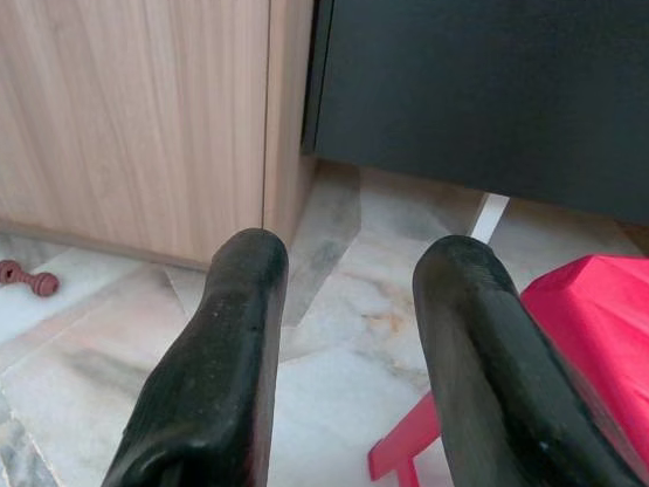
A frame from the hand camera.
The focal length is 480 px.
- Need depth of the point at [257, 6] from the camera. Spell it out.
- Forty-eight centimetres
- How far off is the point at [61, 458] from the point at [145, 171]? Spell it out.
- Forty centimetres
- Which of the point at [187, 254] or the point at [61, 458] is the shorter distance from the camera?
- The point at [61, 458]
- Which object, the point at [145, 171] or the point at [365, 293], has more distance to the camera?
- The point at [365, 293]
